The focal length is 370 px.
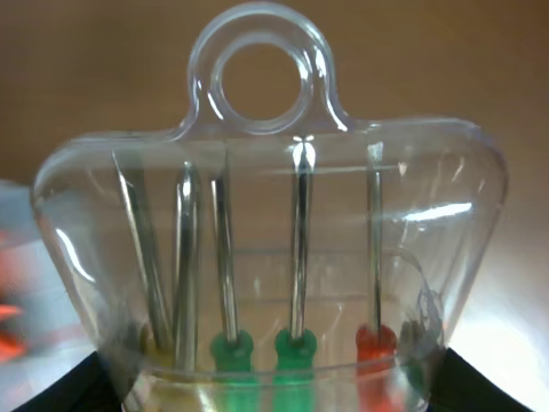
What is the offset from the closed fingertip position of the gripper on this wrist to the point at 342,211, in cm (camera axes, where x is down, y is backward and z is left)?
(-3.0, -22.7, -6.0)

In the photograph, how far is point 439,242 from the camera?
0.33 m

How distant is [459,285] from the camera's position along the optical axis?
1.079ft

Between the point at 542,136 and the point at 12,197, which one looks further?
the point at 12,197

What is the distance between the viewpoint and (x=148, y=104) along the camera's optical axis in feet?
1.11

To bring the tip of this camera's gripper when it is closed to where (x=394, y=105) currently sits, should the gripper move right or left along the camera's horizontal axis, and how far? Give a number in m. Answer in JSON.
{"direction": "right", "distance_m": 0.103}

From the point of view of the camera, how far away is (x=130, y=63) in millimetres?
335

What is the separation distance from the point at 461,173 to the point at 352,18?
15.9 centimetres

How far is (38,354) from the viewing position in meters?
0.36

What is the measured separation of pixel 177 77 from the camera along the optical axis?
0.33m

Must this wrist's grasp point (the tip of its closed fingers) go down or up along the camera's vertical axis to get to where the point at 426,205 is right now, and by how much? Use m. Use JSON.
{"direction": "up", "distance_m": 0.035}

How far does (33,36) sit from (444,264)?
0.43m

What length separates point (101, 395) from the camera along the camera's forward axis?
6.6cm

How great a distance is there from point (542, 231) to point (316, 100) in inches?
8.79

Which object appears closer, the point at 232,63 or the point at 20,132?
the point at 232,63

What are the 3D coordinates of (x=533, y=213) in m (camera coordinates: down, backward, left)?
(0.006, -0.315, -0.220)

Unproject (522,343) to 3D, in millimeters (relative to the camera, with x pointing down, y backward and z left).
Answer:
(123, -331, -220)

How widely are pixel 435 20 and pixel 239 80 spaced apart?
17.0 centimetres

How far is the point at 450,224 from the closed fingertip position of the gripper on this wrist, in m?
0.28

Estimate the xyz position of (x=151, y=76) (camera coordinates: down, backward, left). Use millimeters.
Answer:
(-118, -334, 112)

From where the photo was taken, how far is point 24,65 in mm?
346

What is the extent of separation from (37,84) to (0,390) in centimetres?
30.1

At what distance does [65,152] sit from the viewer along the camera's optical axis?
1.123ft

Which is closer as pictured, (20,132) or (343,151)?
(343,151)

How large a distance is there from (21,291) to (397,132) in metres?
0.39
